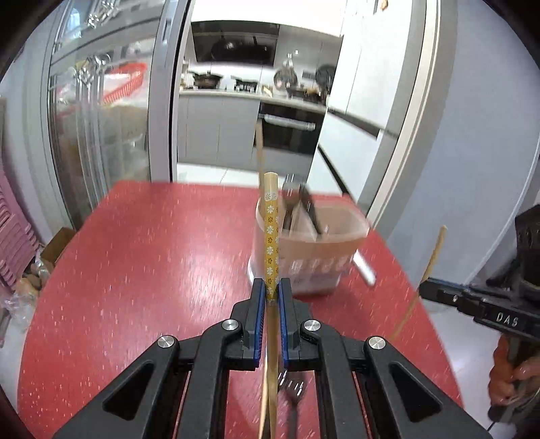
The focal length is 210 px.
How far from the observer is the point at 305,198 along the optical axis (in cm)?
28.8

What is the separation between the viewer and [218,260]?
36.1cm

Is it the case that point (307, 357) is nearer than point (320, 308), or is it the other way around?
point (307, 357)

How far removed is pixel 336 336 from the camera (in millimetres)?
72

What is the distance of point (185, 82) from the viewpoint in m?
1.761

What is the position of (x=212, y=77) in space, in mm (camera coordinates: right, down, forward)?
(-600, -1530, 1606)

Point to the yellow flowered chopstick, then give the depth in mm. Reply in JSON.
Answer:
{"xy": [271, 236], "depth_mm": 124}

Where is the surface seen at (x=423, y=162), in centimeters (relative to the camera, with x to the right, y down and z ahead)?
(40.2, -18.2, 42.9)

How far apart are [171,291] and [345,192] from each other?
0.738m

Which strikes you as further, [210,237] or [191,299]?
[210,237]

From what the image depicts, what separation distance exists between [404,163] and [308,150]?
1.574 metres

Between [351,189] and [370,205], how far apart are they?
0.105m

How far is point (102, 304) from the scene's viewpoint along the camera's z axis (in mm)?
233

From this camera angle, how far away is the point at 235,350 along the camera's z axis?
0.229ft

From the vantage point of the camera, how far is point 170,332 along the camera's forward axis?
23.8 centimetres

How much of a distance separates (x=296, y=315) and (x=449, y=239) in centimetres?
82.5

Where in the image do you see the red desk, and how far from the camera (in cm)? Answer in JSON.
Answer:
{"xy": [152, 270], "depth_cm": 31.1}

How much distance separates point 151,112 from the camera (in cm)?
42.9

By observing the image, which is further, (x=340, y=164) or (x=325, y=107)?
(x=325, y=107)
